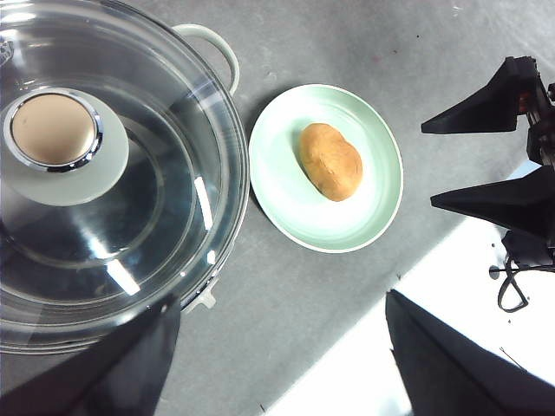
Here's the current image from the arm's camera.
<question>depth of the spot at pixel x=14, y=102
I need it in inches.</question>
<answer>8.0in</answer>
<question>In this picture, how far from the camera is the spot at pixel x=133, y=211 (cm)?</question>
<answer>36.8cm</answer>
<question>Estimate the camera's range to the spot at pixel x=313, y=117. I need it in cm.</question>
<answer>49.4cm</answer>
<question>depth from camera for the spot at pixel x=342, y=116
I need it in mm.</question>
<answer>507mm</answer>
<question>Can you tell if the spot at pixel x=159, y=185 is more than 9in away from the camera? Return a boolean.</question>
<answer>true</answer>
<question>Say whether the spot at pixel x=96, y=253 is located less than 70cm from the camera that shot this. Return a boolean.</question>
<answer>true</answer>
